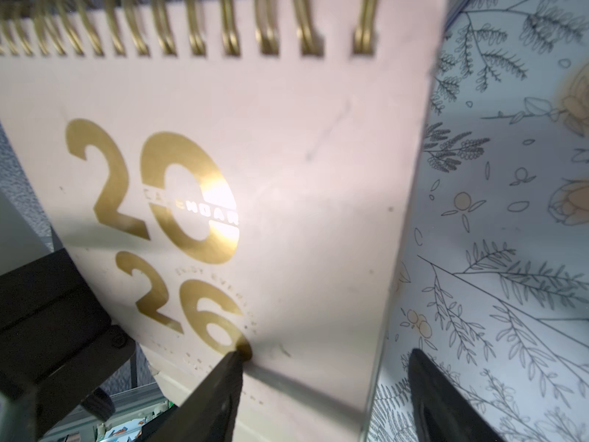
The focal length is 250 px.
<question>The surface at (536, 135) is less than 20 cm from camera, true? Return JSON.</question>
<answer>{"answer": true}</answer>
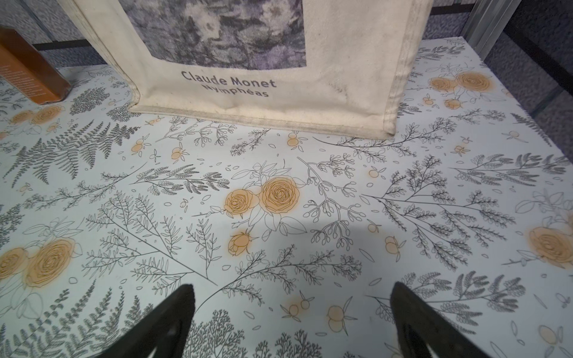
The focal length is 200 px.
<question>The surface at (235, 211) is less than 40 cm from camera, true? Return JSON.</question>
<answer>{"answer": true}</answer>
